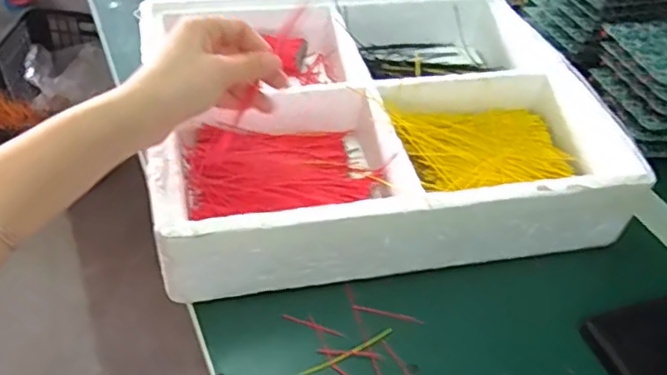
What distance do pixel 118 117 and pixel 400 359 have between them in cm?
25.4

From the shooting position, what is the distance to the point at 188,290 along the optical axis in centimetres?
44.0

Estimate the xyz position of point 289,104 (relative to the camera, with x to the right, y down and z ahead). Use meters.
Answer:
(-0.038, -0.071, 0.532)

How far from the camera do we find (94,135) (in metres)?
0.37

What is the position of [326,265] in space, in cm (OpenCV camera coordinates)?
(-0.5, 5.9, 46.2)

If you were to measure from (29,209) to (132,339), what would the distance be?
95.2cm

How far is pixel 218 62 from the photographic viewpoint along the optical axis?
410 mm

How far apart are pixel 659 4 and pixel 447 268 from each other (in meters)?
0.47

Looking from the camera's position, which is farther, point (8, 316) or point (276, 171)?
point (8, 316)

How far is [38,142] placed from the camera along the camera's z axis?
1.151ft

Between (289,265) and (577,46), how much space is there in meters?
0.48

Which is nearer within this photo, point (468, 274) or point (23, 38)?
point (468, 274)

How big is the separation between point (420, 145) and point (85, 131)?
272 mm

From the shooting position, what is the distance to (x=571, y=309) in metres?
0.47

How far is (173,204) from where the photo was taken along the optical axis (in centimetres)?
41.8

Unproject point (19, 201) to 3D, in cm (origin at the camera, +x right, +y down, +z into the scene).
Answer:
(-18.2, 0.8, 35.1)

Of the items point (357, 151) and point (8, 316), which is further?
point (8, 316)

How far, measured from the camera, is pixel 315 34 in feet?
2.13

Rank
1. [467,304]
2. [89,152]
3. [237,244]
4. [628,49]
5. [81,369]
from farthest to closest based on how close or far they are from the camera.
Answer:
1. [81,369]
2. [628,49]
3. [467,304]
4. [237,244]
5. [89,152]

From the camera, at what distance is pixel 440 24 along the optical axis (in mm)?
683

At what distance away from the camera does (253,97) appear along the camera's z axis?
0.46 m

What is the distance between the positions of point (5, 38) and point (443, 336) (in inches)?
72.56

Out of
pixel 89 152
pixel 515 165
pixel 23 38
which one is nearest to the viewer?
pixel 89 152
